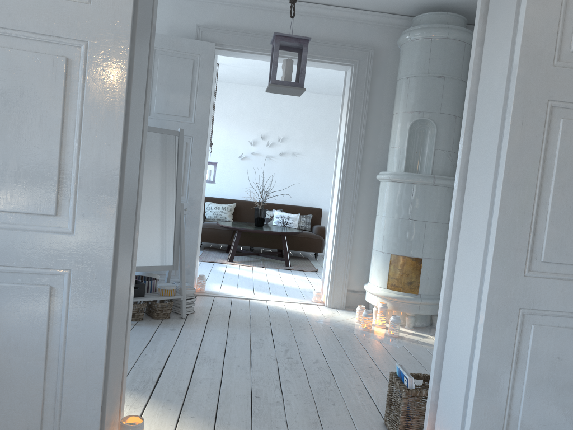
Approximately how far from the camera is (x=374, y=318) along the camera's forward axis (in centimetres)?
449

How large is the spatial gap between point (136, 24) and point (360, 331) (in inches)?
122

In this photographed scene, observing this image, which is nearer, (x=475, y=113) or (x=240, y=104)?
(x=475, y=113)

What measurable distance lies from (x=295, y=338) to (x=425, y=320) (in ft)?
4.53

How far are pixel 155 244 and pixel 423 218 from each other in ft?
7.32

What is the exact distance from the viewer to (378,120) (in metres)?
4.77

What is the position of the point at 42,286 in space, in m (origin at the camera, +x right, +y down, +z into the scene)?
(-0.77, 0.20, 1.57)

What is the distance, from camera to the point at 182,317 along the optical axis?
391cm

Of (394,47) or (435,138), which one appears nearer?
(435,138)

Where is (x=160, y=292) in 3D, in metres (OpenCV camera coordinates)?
(-0.98, 0.53, 3.86)

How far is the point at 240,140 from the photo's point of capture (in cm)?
860

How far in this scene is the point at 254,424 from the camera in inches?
90.4

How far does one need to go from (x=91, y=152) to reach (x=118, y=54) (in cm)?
32

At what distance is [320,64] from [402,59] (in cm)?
77

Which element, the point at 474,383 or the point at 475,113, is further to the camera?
the point at 475,113

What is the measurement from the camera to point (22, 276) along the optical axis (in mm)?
1564

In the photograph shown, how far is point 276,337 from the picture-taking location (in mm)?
3658

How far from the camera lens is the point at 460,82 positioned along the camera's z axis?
14.0 ft

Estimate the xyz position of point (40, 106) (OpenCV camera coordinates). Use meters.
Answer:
(-0.76, -0.36, 1.52)

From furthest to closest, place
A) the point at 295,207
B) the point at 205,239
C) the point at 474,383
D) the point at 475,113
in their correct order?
the point at 295,207 > the point at 205,239 > the point at 475,113 > the point at 474,383

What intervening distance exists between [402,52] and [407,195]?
4.31ft

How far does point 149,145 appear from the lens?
3.82 metres

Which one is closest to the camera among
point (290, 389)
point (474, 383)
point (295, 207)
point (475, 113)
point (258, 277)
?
point (474, 383)
